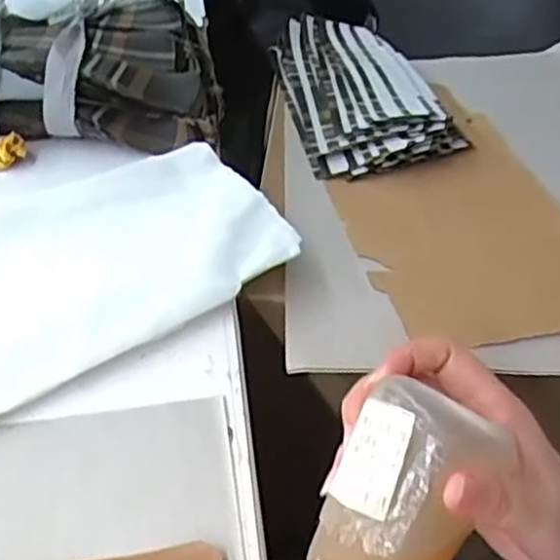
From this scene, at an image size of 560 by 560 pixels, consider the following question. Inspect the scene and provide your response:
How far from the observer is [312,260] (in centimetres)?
59.0

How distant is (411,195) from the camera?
0.641 meters

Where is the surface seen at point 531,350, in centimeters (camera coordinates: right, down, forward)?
(18.2, 5.1, 51.6)

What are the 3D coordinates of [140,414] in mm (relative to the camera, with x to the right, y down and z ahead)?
(-88, 85, 446)

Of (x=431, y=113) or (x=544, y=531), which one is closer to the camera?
(x=544, y=531)

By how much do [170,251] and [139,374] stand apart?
0.117m

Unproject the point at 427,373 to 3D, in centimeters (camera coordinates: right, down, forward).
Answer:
(7.0, 4.5, 33.8)

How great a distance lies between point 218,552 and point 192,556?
0.046 feet

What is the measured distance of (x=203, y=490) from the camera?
40.4 cm

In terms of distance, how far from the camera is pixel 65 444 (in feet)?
1.415

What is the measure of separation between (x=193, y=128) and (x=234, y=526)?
38.8 centimetres

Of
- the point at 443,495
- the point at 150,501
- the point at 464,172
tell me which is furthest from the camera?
the point at 464,172

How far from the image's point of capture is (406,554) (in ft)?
0.921

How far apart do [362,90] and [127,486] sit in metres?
0.485

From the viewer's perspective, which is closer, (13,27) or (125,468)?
(125,468)

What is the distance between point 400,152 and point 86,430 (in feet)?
1.307

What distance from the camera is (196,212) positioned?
1.879 ft

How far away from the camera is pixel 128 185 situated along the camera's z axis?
0.599 m

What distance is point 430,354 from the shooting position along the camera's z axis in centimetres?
33.6

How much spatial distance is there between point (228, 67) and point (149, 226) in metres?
1.059

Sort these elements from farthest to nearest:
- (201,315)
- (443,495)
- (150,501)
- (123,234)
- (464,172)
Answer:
(464,172), (123,234), (201,315), (150,501), (443,495)

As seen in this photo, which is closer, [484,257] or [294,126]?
[484,257]

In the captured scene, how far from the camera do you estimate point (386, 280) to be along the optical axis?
1.851ft
